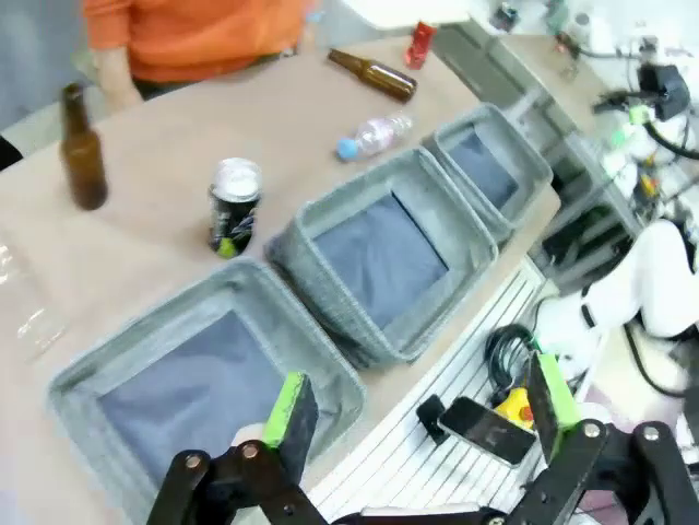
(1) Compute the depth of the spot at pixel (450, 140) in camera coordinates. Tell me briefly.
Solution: 78.2 cm or so.
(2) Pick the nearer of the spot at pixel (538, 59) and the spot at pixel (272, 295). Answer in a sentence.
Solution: It's the spot at pixel (272, 295).
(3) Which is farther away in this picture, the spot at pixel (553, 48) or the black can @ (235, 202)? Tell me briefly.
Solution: The spot at pixel (553, 48), by depth.
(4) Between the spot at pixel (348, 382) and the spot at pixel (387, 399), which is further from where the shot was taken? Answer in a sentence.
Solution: That's the spot at pixel (387, 399).
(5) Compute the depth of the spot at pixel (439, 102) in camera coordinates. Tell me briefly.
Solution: 84.8 cm or so.
